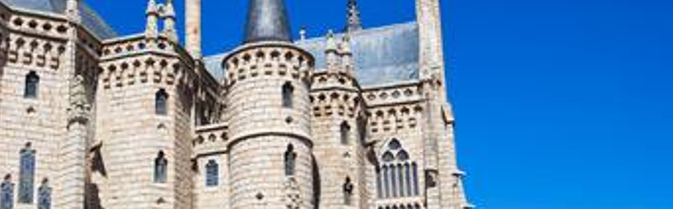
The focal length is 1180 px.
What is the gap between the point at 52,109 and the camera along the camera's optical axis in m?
37.7

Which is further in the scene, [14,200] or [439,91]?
[439,91]

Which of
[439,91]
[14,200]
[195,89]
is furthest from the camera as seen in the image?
[439,91]

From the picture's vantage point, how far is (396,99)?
50.4 meters

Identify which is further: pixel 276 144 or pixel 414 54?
pixel 414 54

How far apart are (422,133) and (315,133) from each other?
6.38 m

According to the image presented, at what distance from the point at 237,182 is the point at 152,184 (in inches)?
115

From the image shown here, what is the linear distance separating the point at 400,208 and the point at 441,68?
7.23 m

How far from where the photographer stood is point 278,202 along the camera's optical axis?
39.1 meters

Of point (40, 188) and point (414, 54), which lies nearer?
point (40, 188)

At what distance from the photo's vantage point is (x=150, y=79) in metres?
40.1

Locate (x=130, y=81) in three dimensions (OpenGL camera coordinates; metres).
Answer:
(-7.02, 0.77, -40.23)

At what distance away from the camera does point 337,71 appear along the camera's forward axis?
151ft

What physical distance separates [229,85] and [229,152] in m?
2.62

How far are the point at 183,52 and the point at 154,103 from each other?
8.92 feet

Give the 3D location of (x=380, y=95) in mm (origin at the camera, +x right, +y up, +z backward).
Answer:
(1902, 380, -50732)

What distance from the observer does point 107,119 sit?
4001cm

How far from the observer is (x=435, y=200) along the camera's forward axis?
48.1m

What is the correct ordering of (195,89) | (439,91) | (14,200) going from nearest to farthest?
(14,200) < (195,89) < (439,91)

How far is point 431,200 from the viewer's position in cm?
4810

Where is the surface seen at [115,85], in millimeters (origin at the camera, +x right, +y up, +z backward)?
(-7583, 640, -40386)

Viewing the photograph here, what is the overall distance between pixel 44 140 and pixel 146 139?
3611 millimetres

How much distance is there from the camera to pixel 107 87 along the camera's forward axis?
40447 mm
